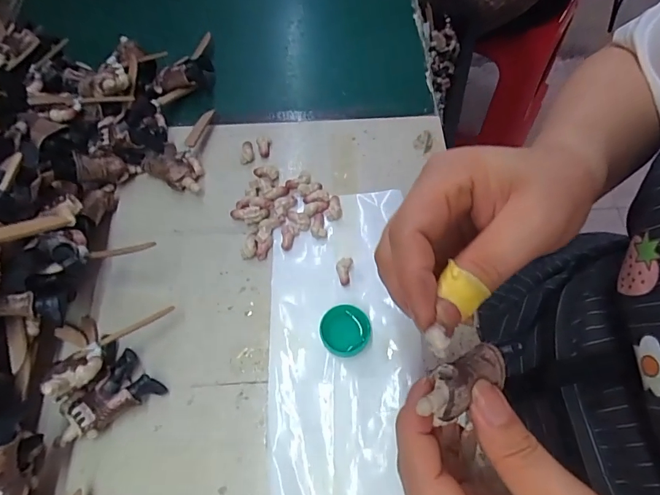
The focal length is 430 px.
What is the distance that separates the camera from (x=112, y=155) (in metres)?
0.334

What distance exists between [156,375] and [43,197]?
13.8cm

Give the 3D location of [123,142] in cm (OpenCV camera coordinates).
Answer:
(-15.4, -7.9, 32.6)

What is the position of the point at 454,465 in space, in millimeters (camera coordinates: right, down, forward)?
(59, 103, 199)

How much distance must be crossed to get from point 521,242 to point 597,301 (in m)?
0.207

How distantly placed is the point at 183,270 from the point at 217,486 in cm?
14.2

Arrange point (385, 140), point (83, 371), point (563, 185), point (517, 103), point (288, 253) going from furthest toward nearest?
1. point (517, 103)
2. point (385, 140)
3. point (288, 253)
4. point (83, 371)
5. point (563, 185)

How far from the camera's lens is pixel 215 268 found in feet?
1.018

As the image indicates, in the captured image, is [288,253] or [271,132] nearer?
[288,253]

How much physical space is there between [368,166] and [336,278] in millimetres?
99

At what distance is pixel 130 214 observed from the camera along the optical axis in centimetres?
33.4

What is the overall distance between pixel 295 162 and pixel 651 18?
0.275 m

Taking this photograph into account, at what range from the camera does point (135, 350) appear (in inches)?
11.21

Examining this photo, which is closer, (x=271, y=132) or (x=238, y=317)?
(x=238, y=317)

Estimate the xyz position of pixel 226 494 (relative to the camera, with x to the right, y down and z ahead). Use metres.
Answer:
(-0.059, 0.142, 0.248)

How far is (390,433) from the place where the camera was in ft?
0.842

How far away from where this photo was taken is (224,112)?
373 millimetres

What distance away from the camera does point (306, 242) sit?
1.026ft

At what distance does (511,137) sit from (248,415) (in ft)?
3.557

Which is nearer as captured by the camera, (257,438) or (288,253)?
(257,438)

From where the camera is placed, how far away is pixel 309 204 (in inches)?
12.54

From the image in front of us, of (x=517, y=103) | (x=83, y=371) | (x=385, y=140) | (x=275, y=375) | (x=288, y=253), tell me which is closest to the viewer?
(x=83, y=371)

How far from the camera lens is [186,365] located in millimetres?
281
